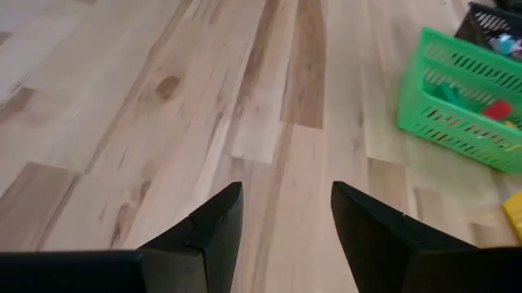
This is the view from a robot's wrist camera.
Robot, is the black basket @ (x=488, y=21) under 70 cm from your finger tips?
A) Yes
B) No
A)
Are my finger tips less than 40 cm off from the green basket @ (x=450, y=61)?
A) Yes
B) No
A)
